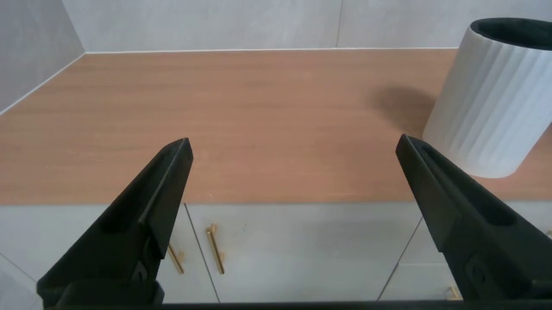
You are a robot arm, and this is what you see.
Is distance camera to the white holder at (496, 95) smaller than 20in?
Yes
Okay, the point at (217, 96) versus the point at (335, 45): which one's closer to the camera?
point at (217, 96)
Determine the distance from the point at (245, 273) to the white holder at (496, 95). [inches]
21.1
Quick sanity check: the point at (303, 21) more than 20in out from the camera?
Yes
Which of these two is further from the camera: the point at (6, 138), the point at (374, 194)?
point at (6, 138)
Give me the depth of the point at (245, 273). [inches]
23.5
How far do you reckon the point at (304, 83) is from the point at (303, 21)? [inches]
9.7
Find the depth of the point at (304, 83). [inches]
26.4
